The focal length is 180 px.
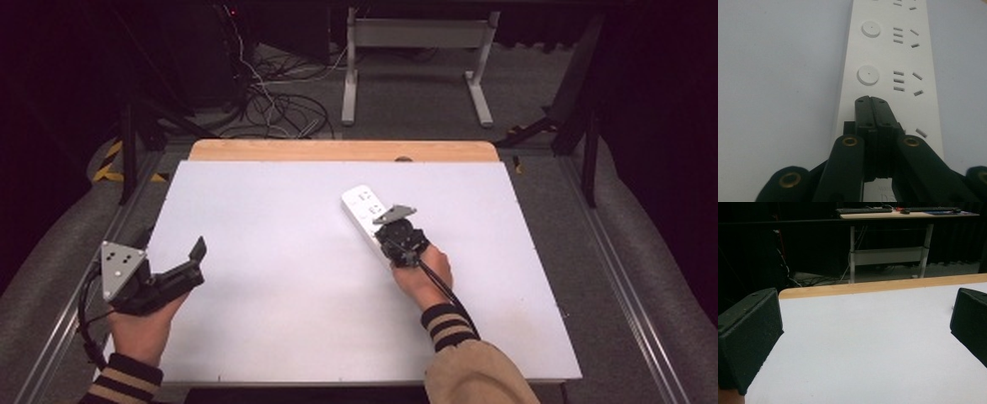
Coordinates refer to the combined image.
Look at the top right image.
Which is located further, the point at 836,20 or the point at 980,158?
the point at 836,20

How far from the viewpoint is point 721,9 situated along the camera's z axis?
164 mm

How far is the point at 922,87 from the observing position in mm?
118

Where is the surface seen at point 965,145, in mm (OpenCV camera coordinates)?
(97, 39, 157)

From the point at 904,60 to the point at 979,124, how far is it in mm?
104

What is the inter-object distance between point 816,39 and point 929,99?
11.6 centimetres

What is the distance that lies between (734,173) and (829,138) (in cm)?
6.5

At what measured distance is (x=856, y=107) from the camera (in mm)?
90

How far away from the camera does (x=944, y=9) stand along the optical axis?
0.23 metres

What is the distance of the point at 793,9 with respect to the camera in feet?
0.59

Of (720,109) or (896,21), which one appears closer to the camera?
(720,109)

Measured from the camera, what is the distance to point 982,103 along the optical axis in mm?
182

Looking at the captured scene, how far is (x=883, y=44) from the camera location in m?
0.14

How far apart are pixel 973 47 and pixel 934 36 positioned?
4.9 centimetres

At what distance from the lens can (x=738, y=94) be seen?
0.444ft

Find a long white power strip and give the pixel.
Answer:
(889,63)

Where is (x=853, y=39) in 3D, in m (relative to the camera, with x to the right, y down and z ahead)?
(0.001, -0.045, 0.132)

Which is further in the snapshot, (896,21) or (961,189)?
(896,21)
